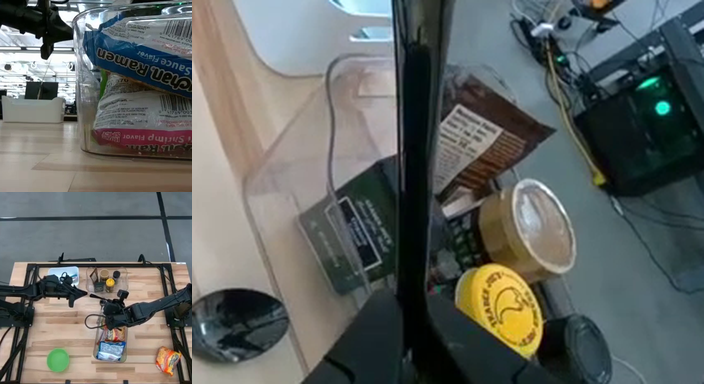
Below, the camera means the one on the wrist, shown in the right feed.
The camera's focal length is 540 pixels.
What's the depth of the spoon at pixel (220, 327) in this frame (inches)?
Around 10.0 inches.

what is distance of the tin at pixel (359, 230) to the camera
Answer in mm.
Around 305 millimeters.

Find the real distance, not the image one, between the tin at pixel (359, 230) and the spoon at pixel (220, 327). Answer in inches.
Around 3.7 inches.

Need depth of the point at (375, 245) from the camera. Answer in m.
Around 0.303 meters.

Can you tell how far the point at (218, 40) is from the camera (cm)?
Around 34.9 centimeters.

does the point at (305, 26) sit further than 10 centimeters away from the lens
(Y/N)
Y.

